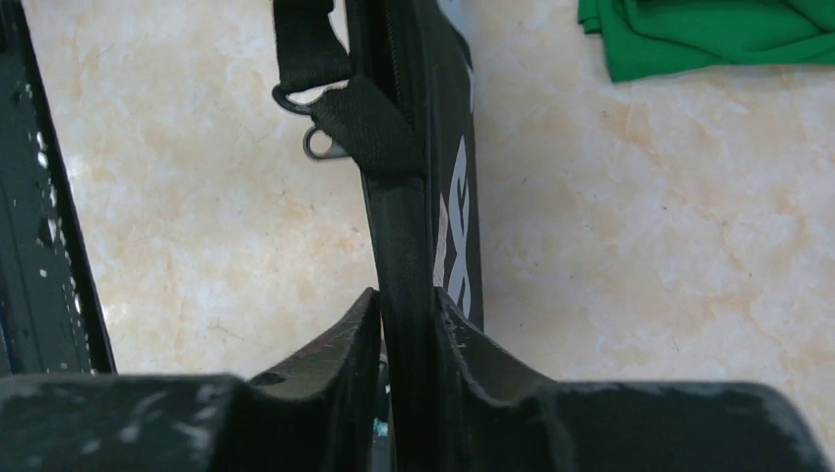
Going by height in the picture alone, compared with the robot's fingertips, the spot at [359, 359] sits lower.
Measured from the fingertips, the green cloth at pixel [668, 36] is 308 mm away.
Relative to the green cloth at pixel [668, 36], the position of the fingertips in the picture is lower.
